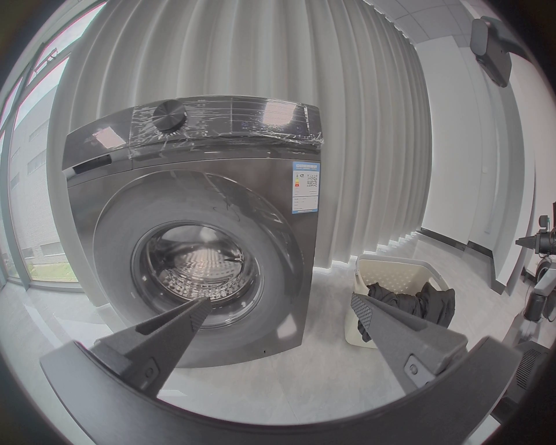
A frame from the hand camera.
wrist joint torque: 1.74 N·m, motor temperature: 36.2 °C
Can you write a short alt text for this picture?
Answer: Fisheye view past two gripper fingers of a dark front-loading washing machine and a pale basket of dark cloth, in front of a grey curtain.
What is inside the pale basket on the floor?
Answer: Dark, crumpled cloth.
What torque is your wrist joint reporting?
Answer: 1.74 N·m
Is the spot at pixel x=269, y=338 more distant from the camera than 100 cm? True or false?
Answer: False.
Work out whether the basket @ x=394, y=277 or the spot at pixel x=220, y=108 is the more distant one. Use a full sentence.
Answer: When the basket @ x=394, y=277 and the spot at pixel x=220, y=108 are compared by camera distance, the farther is the basket @ x=394, y=277.
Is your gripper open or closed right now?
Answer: My gripper is open, with its two fingers spread wide apart.
How far is the spot at pixel x=343, y=198 beyond the spot at pixel x=200, y=108 as seen from the camera in cm? Use a full sentence.
Answer: The spot at pixel x=343, y=198 sits deeper in the scene than the spot at pixel x=200, y=108, by 77.8 cm.
From where this photo was taken, how far away is the spot at pixel x=220, y=293 in cm? Use a full sentence.
Answer: The camera is separated from the spot at pixel x=220, y=293 by 41.5 cm.
